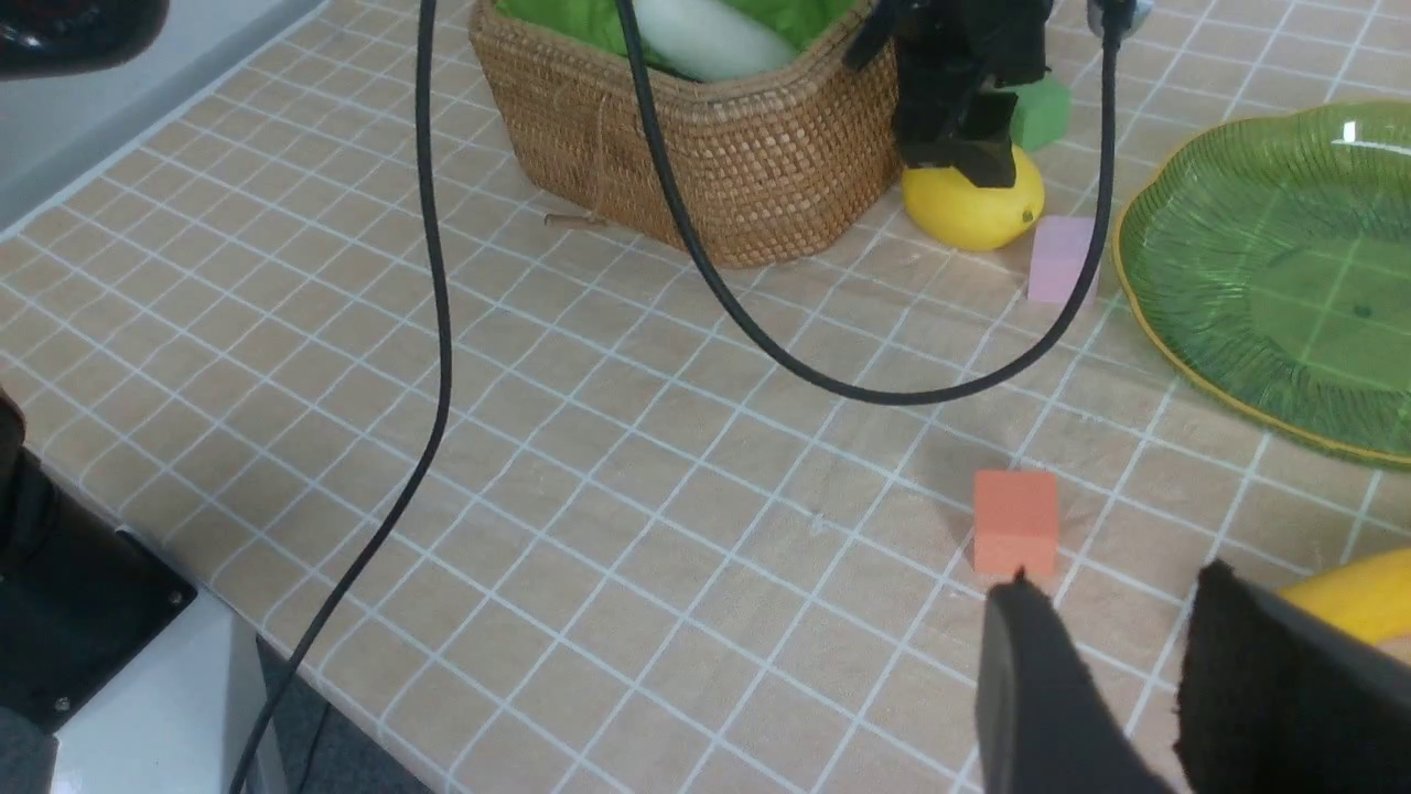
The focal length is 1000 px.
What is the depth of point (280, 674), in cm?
51.7
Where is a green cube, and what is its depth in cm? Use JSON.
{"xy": [1045, 100], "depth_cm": 62.0}
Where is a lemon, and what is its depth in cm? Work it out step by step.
Location: (972, 216)
Endpoints: (911, 217), (1043, 189)
Span in the image = √((1043 - 911)² + (217 - 189)²) = 135 px
Physical span ≈ 7.5 cm
Depth = focal length × physical span / span in the image = 1000 × 7.5 / 135 = 55.6 cm
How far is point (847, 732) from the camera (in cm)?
43.4
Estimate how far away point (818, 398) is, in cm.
55.0
